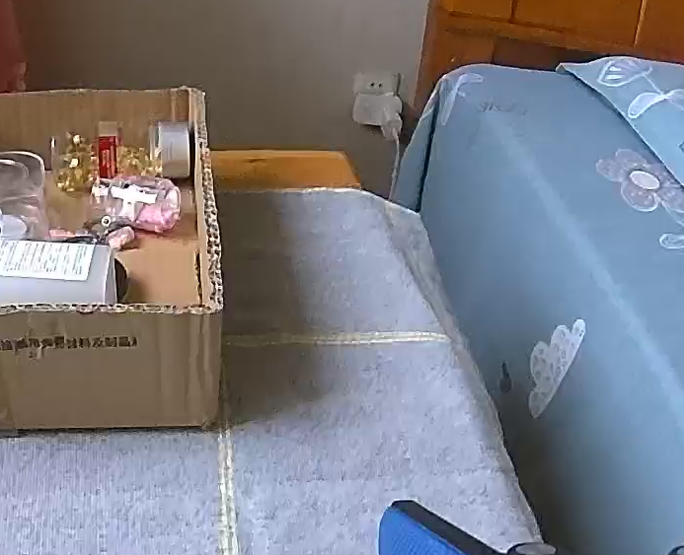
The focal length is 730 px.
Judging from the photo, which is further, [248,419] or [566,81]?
[566,81]

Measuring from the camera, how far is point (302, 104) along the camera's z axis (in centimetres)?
134.7

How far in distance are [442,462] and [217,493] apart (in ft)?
0.369

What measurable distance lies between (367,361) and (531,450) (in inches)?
18.94

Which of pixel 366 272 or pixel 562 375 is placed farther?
pixel 562 375

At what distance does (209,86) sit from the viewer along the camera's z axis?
50.65 inches

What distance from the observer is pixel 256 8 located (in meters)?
1.218

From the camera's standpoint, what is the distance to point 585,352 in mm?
731

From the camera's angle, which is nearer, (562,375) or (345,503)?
(345,503)

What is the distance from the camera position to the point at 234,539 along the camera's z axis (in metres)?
0.300

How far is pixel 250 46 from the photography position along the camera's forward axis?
125.9 centimetres

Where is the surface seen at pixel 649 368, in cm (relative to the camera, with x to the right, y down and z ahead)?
(28.7, 7.6, 63.1)

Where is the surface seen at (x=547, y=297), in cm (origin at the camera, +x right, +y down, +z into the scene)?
(23.5, 1.9, 81.2)

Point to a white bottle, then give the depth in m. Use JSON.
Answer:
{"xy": [24, 275], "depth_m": 0.303}

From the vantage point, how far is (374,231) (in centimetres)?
50.8

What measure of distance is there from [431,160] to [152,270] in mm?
823

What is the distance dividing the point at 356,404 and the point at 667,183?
0.715m

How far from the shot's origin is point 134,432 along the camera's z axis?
0.335 metres
